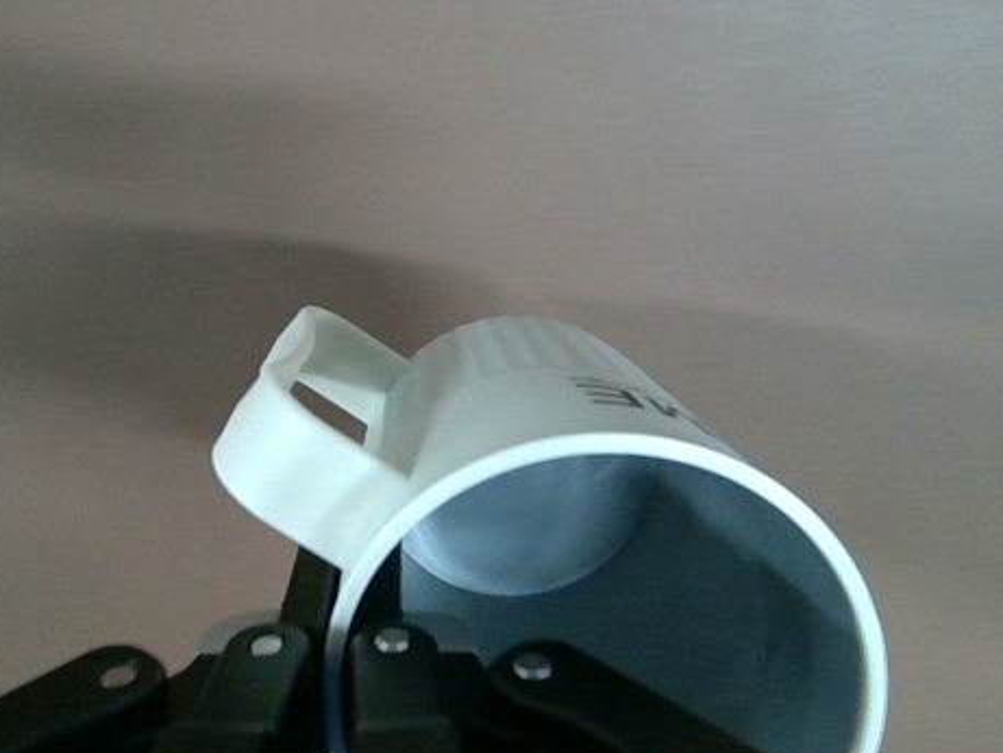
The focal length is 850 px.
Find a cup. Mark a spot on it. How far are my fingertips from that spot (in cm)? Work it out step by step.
Where the fingertips would meet: pixel (352, 571), depth ≈ 16.4 cm
Cup: pixel (560, 501), depth ≈ 19.4 cm
Forward = object depth − fingertip depth = 19.4 − 16.4 = 3.0 cm
Right of the fingertips ≈ 4.6 cm
Down from the fingertips ≈ -0.5 cm
Distance = √(forward² + right² + down²) = √(3.0² + 4.6² + (-0.5)²) = 5.5 cm
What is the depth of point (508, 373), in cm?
16.8
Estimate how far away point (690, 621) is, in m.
0.162
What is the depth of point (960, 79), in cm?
27.8
